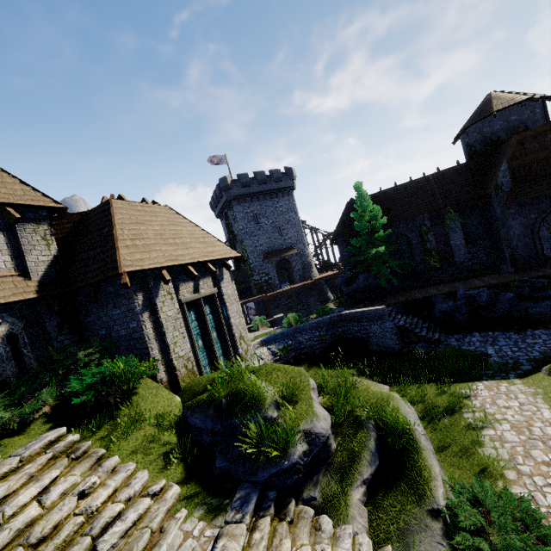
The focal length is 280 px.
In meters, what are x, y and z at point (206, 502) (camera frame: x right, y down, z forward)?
(-1.37, 4.48, 5.45)

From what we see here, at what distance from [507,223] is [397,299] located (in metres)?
8.94

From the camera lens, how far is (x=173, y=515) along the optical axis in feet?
17.1

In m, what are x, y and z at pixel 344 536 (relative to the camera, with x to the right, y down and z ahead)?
(1.28, 4.83, 5.09)

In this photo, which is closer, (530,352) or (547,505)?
(547,505)

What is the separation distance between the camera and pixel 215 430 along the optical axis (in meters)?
6.63

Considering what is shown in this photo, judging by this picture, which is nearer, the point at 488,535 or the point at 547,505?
the point at 488,535

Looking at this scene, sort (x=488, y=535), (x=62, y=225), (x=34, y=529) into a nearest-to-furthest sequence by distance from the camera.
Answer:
(x=34, y=529) < (x=488, y=535) < (x=62, y=225)

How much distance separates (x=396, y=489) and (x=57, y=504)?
257 inches

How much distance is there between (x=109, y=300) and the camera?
9266 millimetres

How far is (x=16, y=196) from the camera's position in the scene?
29.1 feet

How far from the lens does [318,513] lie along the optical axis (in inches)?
219

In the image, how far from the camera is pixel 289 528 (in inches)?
198

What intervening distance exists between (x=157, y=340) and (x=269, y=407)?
491 centimetres

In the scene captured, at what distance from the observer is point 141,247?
9.59m

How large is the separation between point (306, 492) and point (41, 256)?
10.6m

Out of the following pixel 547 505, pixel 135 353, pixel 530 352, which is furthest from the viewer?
pixel 530 352

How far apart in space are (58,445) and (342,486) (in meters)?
6.09

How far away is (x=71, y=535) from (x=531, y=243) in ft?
85.6

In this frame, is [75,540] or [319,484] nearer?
[75,540]

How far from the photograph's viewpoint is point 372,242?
23.0 metres

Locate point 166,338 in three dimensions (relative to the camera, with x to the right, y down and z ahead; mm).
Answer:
(-3697, 2148, 9352)

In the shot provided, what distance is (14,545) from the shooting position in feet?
13.8
